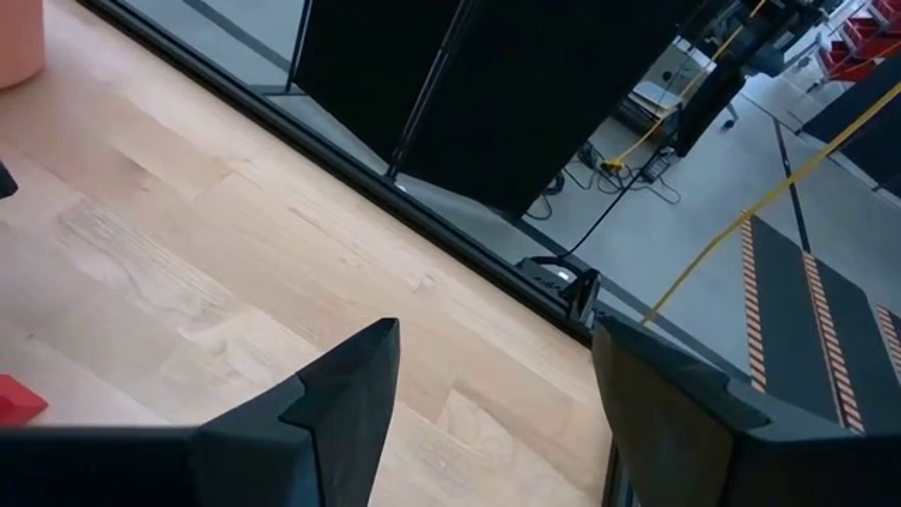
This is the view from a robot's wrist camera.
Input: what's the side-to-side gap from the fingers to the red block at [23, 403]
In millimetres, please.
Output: Should be 244 millimetres to the left.
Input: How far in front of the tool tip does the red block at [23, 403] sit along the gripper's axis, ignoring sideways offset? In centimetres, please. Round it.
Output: It's 10 centimetres.
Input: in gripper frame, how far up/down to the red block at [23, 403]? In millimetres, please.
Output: It's 105 millimetres down in the gripper's frame.
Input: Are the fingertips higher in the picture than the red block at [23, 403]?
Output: Yes.
